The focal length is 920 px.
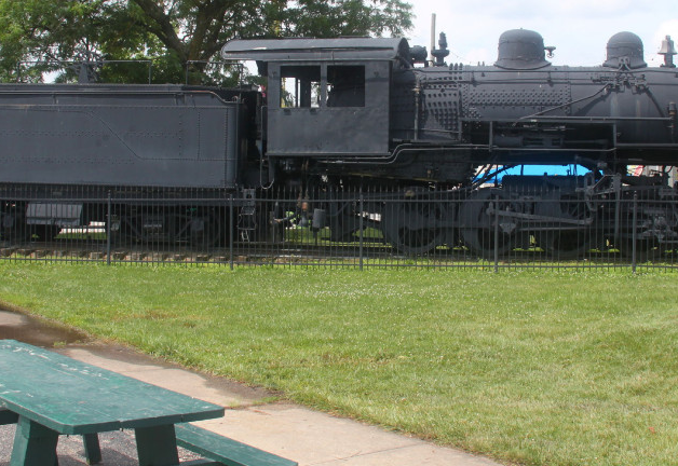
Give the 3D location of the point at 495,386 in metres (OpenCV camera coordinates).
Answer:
(1.15, 1.13, 6.73)

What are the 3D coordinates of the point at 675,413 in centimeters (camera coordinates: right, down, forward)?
(218, 117, 590)

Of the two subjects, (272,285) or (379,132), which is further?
(379,132)

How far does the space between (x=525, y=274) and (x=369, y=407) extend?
24.9ft

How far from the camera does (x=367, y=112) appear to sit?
16034mm

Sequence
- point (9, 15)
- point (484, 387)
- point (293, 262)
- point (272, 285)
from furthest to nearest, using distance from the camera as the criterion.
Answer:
point (9, 15), point (293, 262), point (272, 285), point (484, 387)

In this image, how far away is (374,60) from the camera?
15886 millimetres

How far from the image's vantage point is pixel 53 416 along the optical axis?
352cm

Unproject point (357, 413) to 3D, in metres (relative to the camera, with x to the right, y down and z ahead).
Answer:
(0.13, 1.20, 6.12)

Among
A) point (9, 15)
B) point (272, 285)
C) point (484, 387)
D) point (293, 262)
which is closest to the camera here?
point (484, 387)

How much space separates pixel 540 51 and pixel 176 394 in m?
14.3

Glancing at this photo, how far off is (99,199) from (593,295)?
33.8 ft

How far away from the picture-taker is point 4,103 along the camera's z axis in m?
18.3

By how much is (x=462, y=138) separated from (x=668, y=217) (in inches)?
150

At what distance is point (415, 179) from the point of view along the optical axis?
16868 mm

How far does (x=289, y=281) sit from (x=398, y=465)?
8013 millimetres

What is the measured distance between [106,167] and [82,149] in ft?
2.02

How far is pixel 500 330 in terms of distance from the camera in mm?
8804

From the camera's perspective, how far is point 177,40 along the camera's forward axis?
26.1 metres

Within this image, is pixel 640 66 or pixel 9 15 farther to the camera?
pixel 9 15

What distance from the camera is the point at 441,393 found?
660 centimetres

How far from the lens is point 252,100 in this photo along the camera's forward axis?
18.2 m
